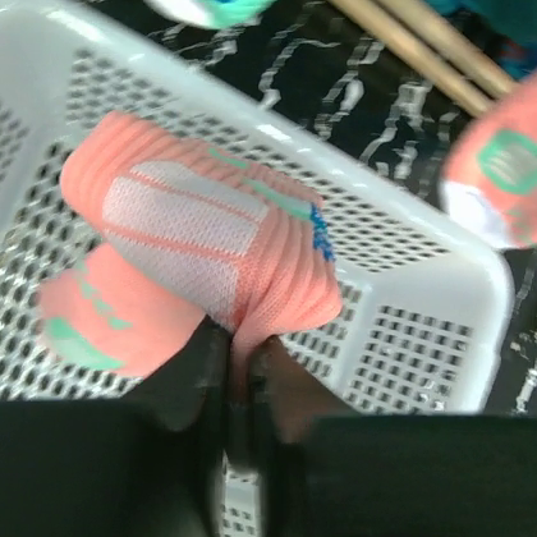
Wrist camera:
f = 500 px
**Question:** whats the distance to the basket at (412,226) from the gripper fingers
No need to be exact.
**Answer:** around 191 millimetres

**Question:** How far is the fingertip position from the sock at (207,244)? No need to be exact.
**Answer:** around 47 millimetres

